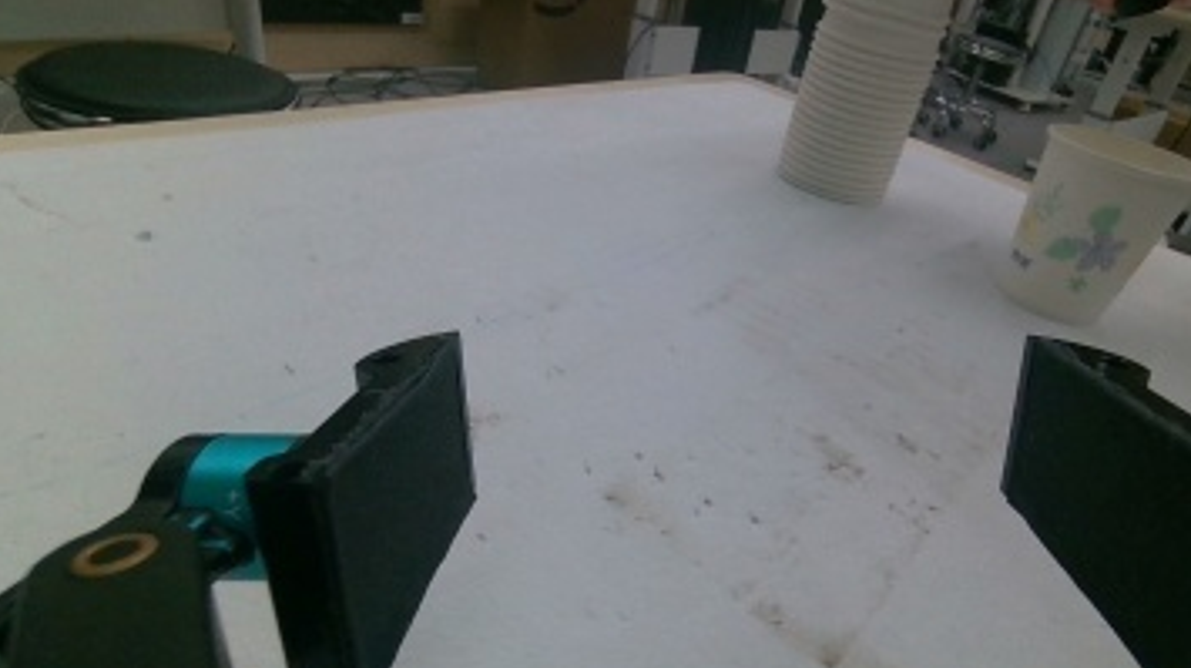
Q: Okay, and how long is the cup @ column 1115, row 186? In m, please. Tell me briefly.
A: Probably 0.10 m.
Q: Any idea how wide the cup @ column 1115, row 186 is? In m, please. Tell me briefly.
A: Around 0.06 m, I'd say.
Q: Depth of the brown box @ column 558, row 8 from the viewer? In m, please. Tell me briefly.
A: 2.42 m or so.
Q: In this picture, how far from the camera is the cup @ column 1115, row 186? In m, please. Tell me briefly.
A: Depth: 0.32 m.
